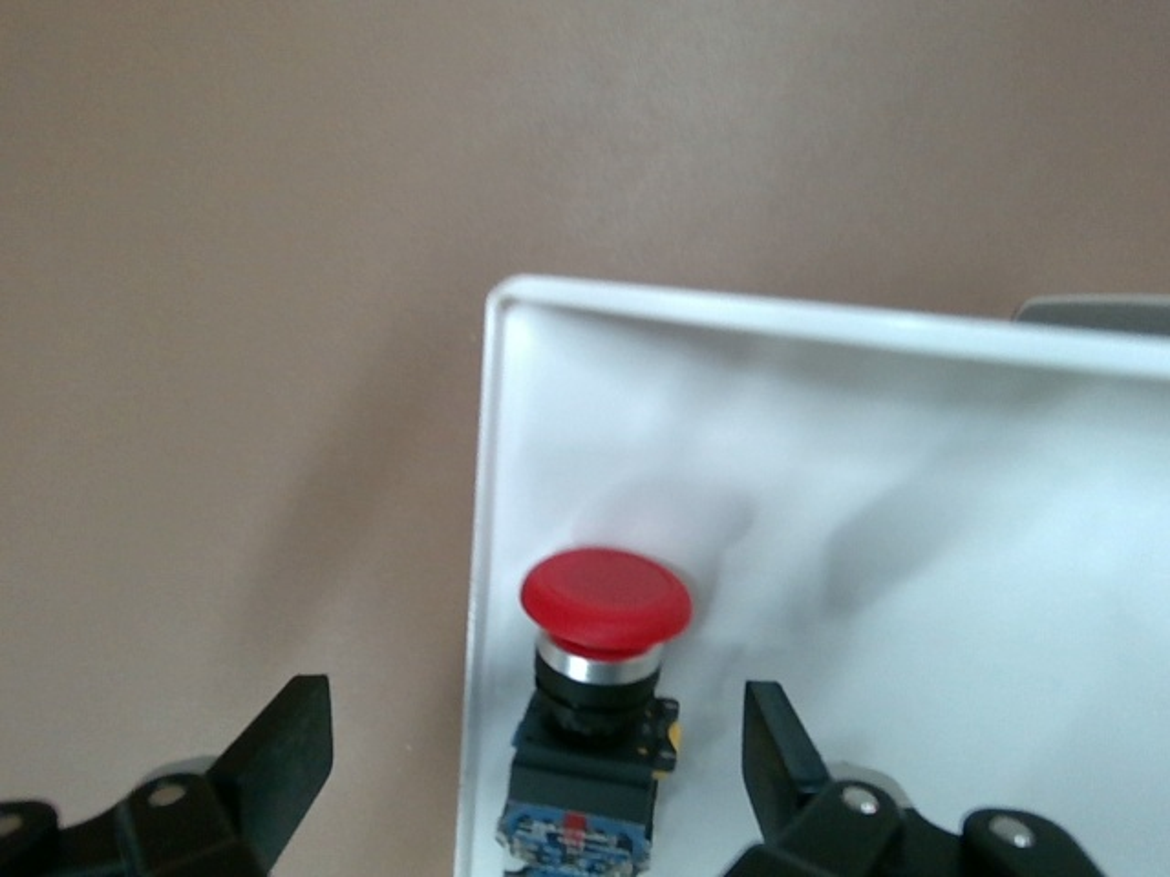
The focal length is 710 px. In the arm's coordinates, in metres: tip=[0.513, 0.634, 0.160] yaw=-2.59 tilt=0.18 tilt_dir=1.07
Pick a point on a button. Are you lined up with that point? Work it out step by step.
Button: pixel (604, 600)
Spot straight below the gripper: (543, 698)
Gap right in the image ≈ 0.014 m
Gap up in the image ≈ 0.025 m
Image right, in the arm's axes = (cos(yaw), sin(yaw)) = (cos(-2.59), sin(-2.59)) = (-0.852, -0.524)
Image up, in the arm's axes = (-sin(yaw), cos(yaw)) = (0.524, -0.852)
Move = gap right × image right + gap up × image up = 0.014 × (-0.852, -0.524) + 0.025 × (0.524, -0.852) = (0.001, -0.029) m
New position = tip + move = (0.513, 0.634) + (0.001, -0.029) = (0.514, 0.605) m
Distance to move = √(0.001² + (-0.029)²) = 0.029 m
Lined up (within 0.02 m)? 0.029 ≥ 0.02, so no
